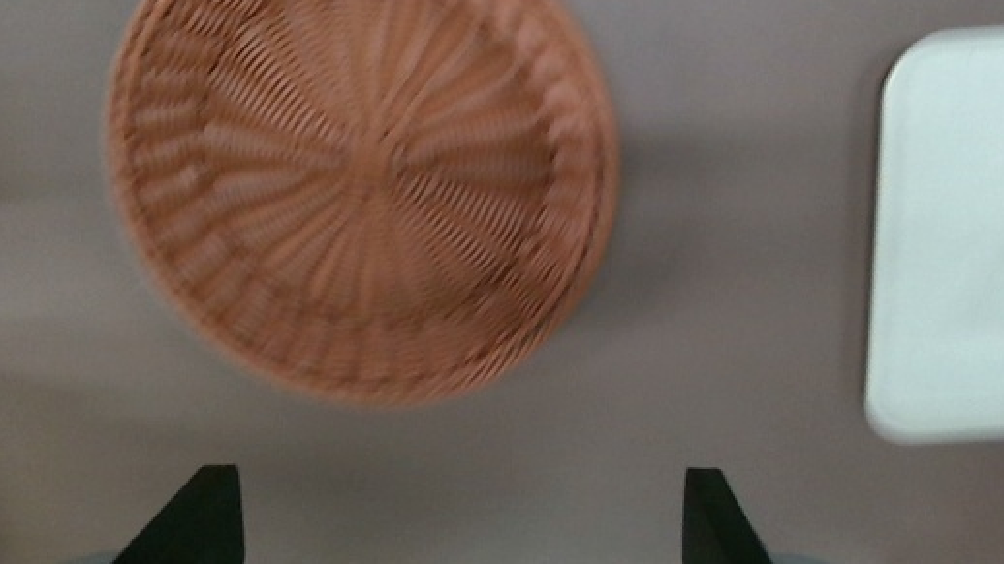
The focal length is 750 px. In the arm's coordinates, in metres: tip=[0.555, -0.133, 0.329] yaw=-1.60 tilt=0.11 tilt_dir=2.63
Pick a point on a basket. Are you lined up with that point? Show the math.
Basket: pixel (361, 144)
Going straight down, the gripper lands at: (527, 189)
Offset right in the image ≈ -0.103 m
Offset up in the image ≈ 0.028 m
Image right, in the arm's axes = (cos(yaw), sin(yaw)) = (cos(-1.60), sin(-1.60)) = (-0.029, -1.000)
Image up, in the arm's axes = (-sin(yaw), cos(yaw)) = (1.000, -0.029)
Move = offset right × image right + offset up × image up = -0.103 × (-0.029, -1.000) + 0.028 × (1.000, -0.029) = (0.031, 0.102) m
New position = tip + move = (0.555, -0.133) + (0.031, 0.102) = (0.586, -0.031) m
Length of the move = √(0.031² + 0.102²) = 0.107 m
Lined up (within 0.02 m)? 0.107 ≥ 0.02, so no
